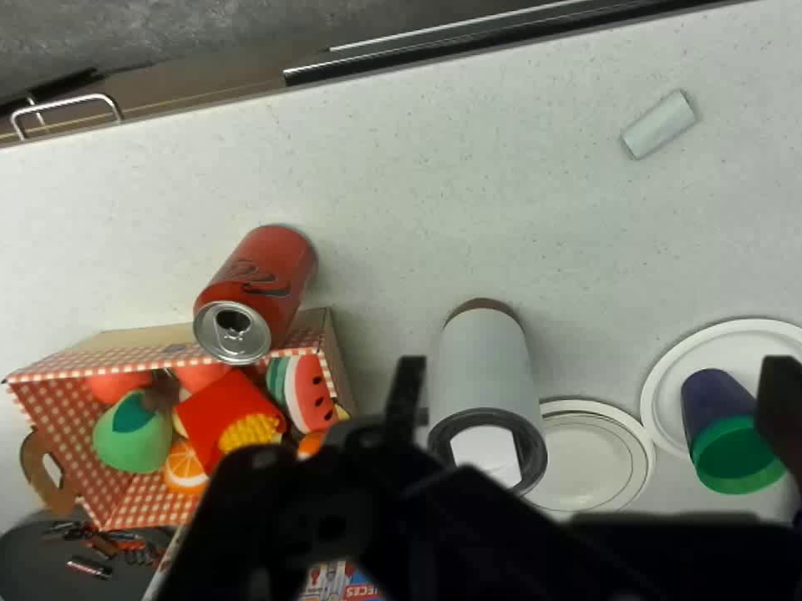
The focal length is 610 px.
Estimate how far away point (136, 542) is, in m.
0.713
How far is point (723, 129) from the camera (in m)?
0.482
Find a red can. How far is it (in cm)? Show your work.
Position in the image: (249, 299)
Edges: (221, 267), (291, 322)
Size in pixels = √((291 - 221)² + (322 - 267)²) = 89 px
Physical size ≈ 6.5 cm
Distance = focal length × physical size / size in pixels = 610 × 6.5 / 89 = 44.6 cm
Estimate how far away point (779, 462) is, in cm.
51.3
